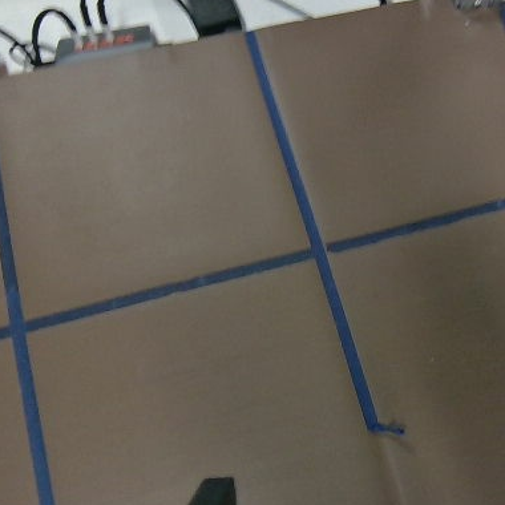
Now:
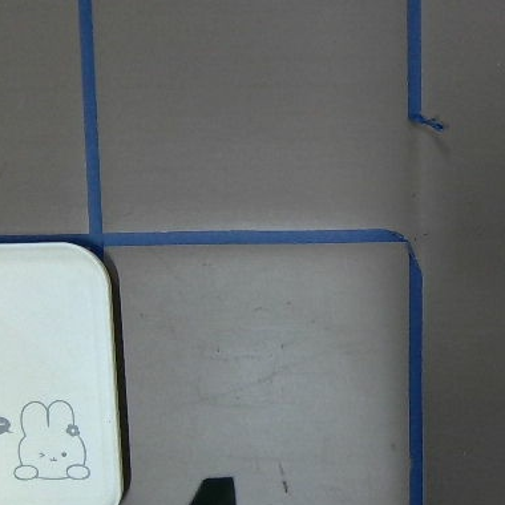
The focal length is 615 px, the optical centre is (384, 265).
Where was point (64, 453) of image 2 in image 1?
out of view
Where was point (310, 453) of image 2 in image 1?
out of view
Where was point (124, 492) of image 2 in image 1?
out of view
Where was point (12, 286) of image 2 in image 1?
out of view
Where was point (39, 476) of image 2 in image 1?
out of view
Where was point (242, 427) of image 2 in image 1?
out of view
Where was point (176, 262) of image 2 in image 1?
out of view
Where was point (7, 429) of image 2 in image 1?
out of view
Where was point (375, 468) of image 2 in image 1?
out of view
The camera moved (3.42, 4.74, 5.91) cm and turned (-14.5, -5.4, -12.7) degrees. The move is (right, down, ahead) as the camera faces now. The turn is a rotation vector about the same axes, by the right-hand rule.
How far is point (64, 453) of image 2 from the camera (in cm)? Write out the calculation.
In image 1: out of view, so can't triangulate
Estimated depth ≈ 47.8 cm
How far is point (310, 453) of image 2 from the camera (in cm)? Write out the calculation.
In image 1: out of view, so can't triangulate
Estimated depth ≈ 47.7 cm
